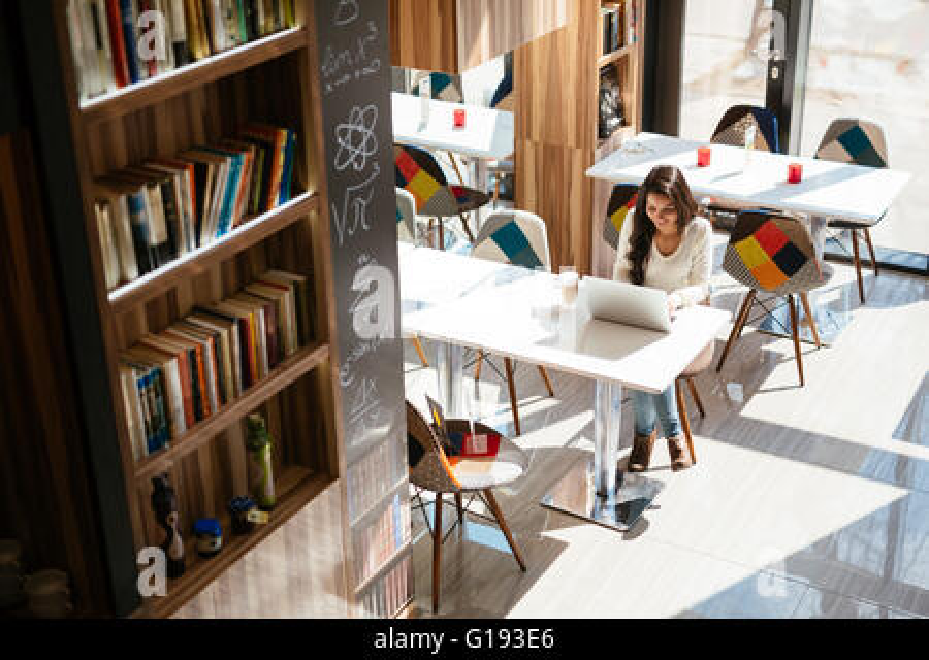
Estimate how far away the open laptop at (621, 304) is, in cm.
491.8
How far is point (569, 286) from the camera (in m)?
5.055
